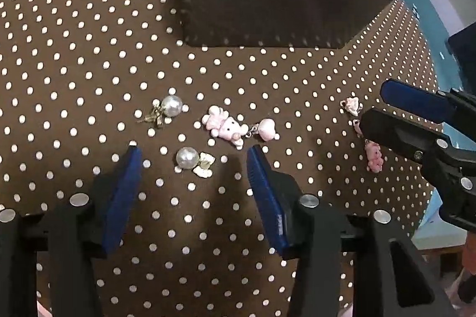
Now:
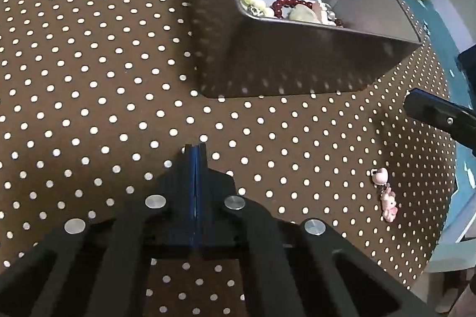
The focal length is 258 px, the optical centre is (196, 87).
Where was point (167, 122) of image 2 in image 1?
[155, 66]
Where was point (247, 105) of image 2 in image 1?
[229, 53]
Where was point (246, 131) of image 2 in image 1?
[228, 75]
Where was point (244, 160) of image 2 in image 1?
[227, 101]
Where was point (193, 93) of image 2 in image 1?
[179, 43]
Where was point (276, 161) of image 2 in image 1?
[258, 103]
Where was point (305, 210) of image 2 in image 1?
[288, 151]
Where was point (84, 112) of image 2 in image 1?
[80, 61]
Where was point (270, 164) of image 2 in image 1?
[252, 106]
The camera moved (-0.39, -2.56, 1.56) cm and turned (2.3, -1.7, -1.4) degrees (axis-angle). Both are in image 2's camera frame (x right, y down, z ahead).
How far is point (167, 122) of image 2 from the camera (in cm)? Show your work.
Match in image 1: (155, 66)
Lens distortion: small
With the camera's turn undone = (155, 66) rotated by (-2.3, 1.7, 1.4) degrees = (163, 76)
Parallax in y = 76 - 122 = -46 px
Pixels from centre = 76 - 87 = -11 px
Depth = (focal length * move down - pixels from centre * move ahead) / parallax = (258 * (-2.56) - (-11) * 1.56) / (-46) = (-660.48 - (-17.16)) / (-46) = -643.32 / (-46) = 14.0 cm
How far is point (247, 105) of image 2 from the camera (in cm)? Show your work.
Match in image 1: (229, 53)
Lens distortion: small
With the camera's turn undone = (229, 53) rotated by (-2.3, 1.7, 1.4) degrees = (237, 64)
Parallax in y = 64 - 105 = -41 px
Pixels from centre = 64 - 87 = -23 px
Depth = (focal length * move down - pixels from centre * move ahead) / parallax = (258 * (-2.56) - (-23) * 1.56) / (-41) = (-660.48 - (-35.88)) / (-41) = -624.6 / (-41) = 15.2 cm
